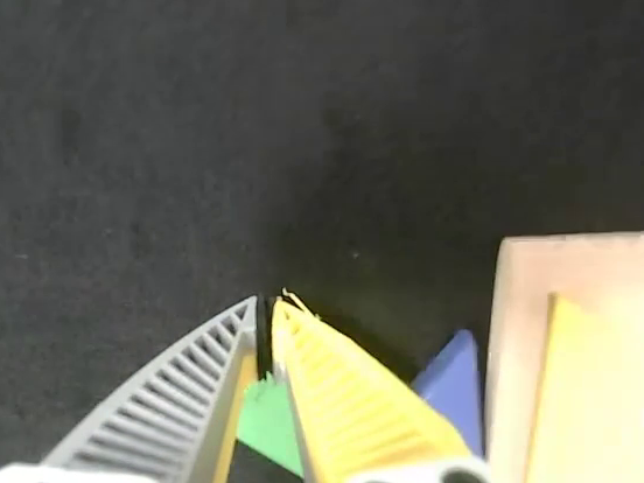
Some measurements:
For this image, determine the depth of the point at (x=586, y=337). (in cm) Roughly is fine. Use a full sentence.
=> Along the camera's viewing axis, the point at (x=586, y=337) is 13cm out.
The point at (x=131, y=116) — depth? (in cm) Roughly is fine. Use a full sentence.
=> The range from the camera to the point at (x=131, y=116) is 11cm.
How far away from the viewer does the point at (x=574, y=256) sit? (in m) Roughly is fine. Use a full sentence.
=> The point at (x=574, y=256) has a depth from the camera of 0.12m.
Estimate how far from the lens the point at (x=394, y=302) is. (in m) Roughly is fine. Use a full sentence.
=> The distance between the lens and the point at (x=394, y=302) is 0.13m.
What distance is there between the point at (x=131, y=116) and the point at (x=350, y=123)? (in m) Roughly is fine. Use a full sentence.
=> The actual distance between the point at (x=131, y=116) and the point at (x=350, y=123) is close to 0.05m.
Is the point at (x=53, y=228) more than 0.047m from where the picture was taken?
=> yes
